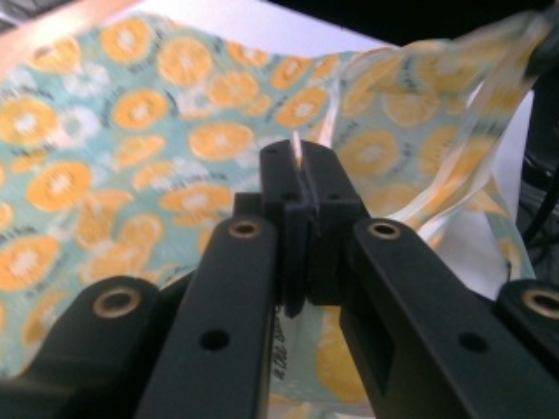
[request] Along the viewing direction, how far away is the point at [163, 93]?
[reply] About 360 mm
[request] Along the viewing direction, how far away is the point at [503, 205]?
[reply] About 331 mm
[request] Along the viewing direction, how far away is the point at [152, 107]?
[reply] About 342 mm
[request] Along the viewing direction, how far away is the point at [100, 222]?
[reply] About 264 mm
[request] Along the viewing direction, how far away is the point at [84, 74]?
[reply] About 350 mm
[request] Along the viewing direction, how far away is the point at [484, 281]?
[reply] About 292 mm
[request] Say whether the point at [133, 121] is located less than 400 mm from the camera that shot this. Return a boolean.
[reply] True
